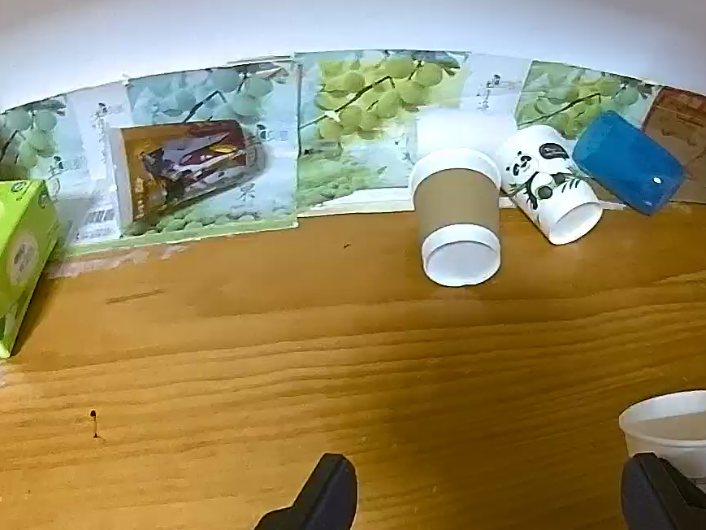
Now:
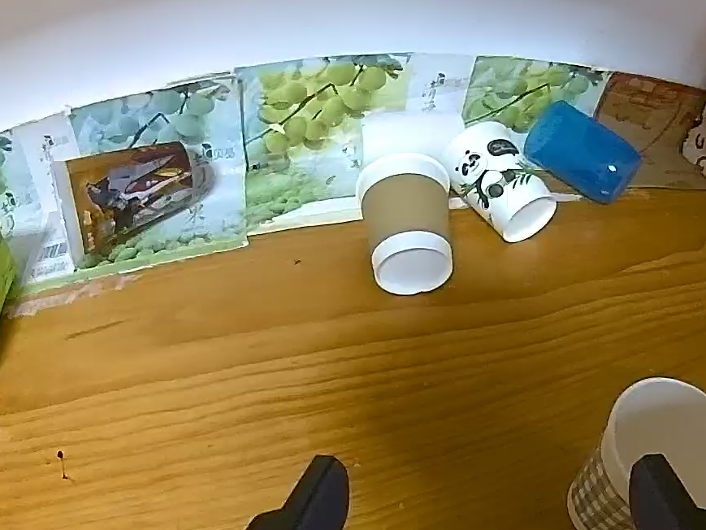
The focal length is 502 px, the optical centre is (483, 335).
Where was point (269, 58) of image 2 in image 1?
[329, 47]
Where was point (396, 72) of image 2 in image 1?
[453, 70]
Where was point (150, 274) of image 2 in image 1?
[198, 246]
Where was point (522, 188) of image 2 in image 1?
[571, 193]
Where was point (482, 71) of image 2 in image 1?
[536, 75]
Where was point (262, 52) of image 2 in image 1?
[321, 40]
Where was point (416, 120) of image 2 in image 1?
[470, 118]
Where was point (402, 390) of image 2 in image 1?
[442, 377]
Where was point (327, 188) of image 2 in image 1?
[379, 178]
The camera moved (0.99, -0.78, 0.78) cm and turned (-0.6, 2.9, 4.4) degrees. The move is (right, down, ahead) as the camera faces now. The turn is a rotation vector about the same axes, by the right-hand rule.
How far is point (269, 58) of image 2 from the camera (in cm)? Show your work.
Match in image 1: (329, 47)
Lens distortion: too large to triangulate
Depth by eye ≈ 33.1 cm
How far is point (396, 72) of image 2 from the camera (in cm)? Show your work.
Match in image 1: (453, 70)
Lens distortion: too large to triangulate
Depth by eye ≈ 38.8 cm
